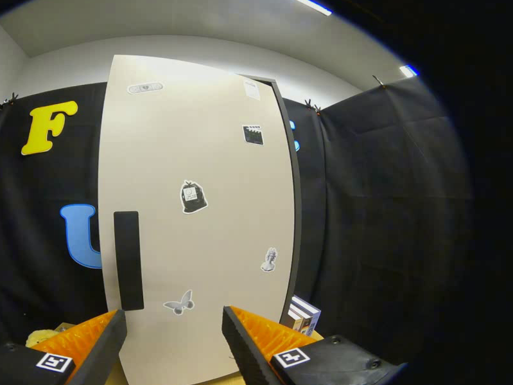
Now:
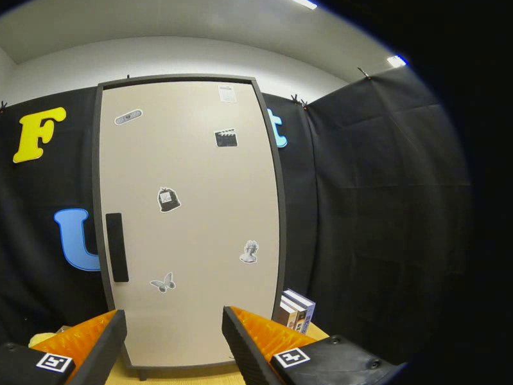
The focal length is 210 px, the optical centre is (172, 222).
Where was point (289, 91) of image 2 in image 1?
[303, 96]
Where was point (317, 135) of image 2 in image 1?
[329, 141]
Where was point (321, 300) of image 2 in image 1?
[326, 308]
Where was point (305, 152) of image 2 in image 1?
[317, 158]
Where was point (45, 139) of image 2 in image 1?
[55, 132]
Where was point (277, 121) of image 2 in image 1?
[291, 125]
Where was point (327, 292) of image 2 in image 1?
[331, 300]
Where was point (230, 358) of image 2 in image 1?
[232, 364]
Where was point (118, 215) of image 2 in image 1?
[134, 214]
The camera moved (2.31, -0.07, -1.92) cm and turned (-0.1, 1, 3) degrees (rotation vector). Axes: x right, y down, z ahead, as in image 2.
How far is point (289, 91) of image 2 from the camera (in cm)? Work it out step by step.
In image 1: (303, 96)
Lens distortion: too large to triangulate
Estimated depth ≈ 101.2 cm
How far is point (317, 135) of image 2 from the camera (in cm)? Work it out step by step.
In image 1: (329, 141)
Lens distortion: too large to triangulate
Estimated depth ≈ 96.5 cm
